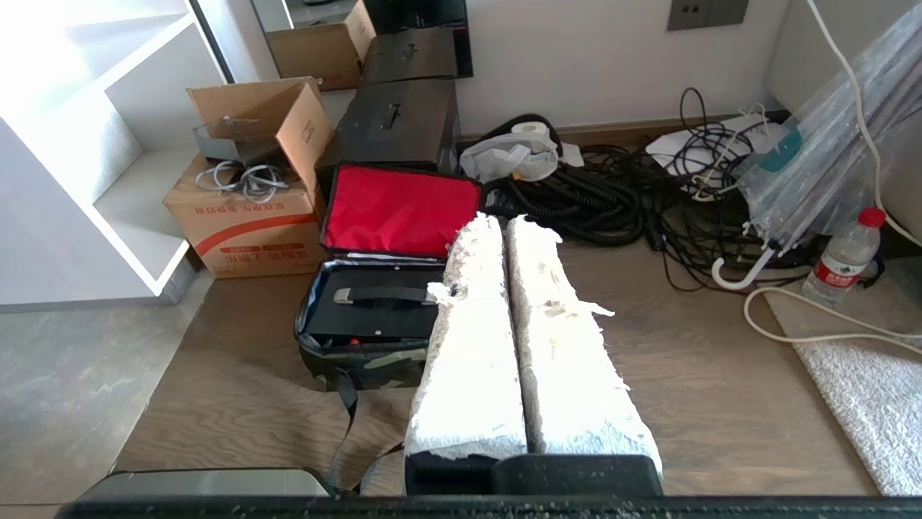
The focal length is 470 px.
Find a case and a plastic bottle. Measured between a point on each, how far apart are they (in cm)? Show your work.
Case: pixel (401, 210), depth ≈ 89.0 cm
Plastic bottle: pixel (853, 246), depth ≈ 78.2 cm
Gap in the image plane ≈ 78.4 cm
Depth gap = 89.0 − 78.2 = 10.8 cm
Total distance = √(gap in the image plane² + depth gap²) = √(78.4² + 10.8²) = 79.1 cm
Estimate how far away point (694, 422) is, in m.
0.744
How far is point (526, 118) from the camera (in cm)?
127.4
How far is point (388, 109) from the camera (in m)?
1.086
